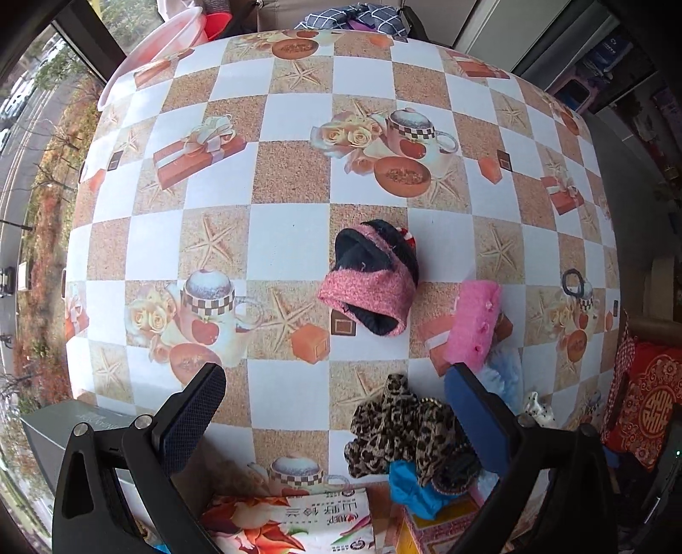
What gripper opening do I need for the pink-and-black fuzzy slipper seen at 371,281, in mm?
Maybe 58 mm.
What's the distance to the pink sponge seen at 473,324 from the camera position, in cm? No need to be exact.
Roughly 18 cm.
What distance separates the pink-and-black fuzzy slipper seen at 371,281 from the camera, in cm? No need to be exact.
I'd estimate 16 cm.
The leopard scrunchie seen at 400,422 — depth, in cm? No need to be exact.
The depth is 16 cm.
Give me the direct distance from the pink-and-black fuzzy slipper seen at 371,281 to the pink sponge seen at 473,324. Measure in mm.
~90 mm
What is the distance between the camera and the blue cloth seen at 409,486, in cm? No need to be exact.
Looks like 16 cm.
